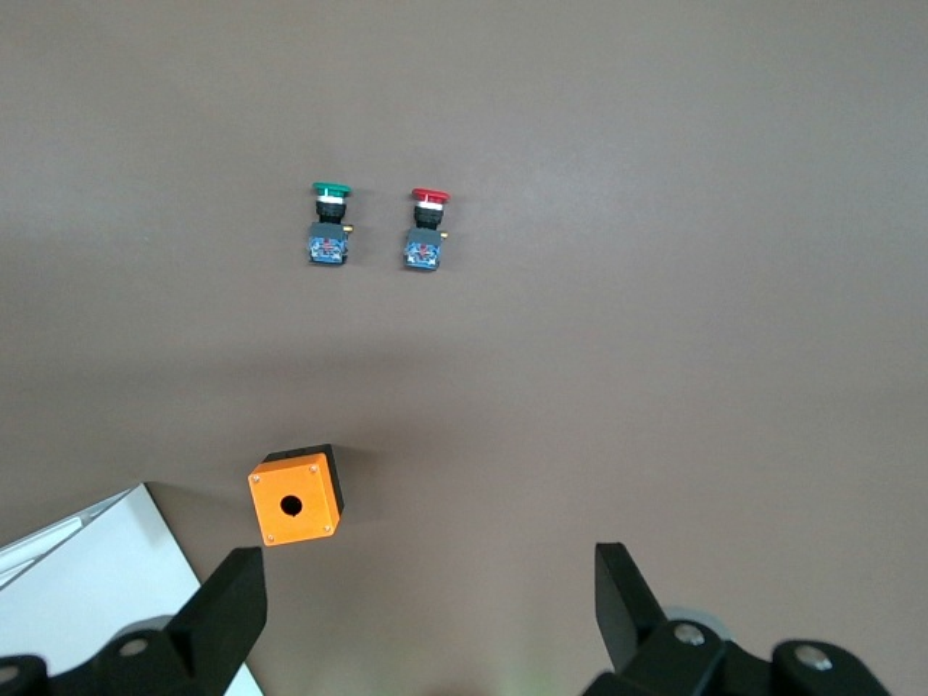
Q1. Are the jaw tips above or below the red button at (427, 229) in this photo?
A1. The jaw tips appear below the red button at (427, 229) in the photo.

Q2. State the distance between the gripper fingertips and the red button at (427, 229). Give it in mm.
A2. 437 mm from the fingertips.

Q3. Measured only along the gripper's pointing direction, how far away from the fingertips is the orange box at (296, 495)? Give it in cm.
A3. About 39.0 cm along the axis.

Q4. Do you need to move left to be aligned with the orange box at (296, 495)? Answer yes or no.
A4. yes

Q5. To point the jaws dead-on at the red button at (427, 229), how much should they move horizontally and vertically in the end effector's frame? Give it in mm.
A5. Go 25 mm left and 133 mm up.

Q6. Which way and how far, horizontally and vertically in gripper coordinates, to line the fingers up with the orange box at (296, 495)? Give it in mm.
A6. You'd move 158 mm left and 132 mm down.

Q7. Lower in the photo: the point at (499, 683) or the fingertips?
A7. In the photo, the point at (499, 683) appears lower than the fingertips.

